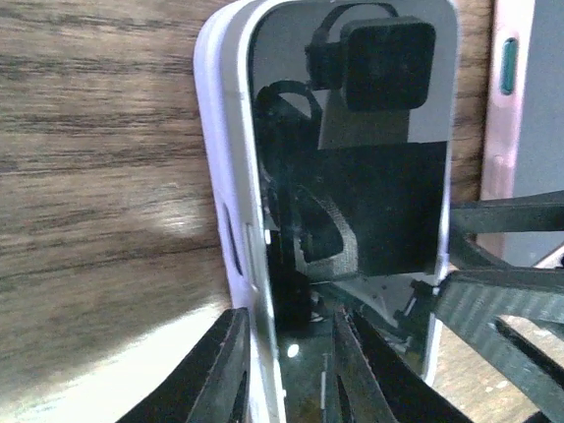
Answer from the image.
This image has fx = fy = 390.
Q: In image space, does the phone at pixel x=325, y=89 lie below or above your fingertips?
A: Above.
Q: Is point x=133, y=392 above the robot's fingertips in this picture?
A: No.
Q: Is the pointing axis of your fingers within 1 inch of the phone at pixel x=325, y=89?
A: No.
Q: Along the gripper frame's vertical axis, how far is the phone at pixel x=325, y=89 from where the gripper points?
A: Up by 5.6 cm.
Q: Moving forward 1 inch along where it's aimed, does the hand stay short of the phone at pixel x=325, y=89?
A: No.
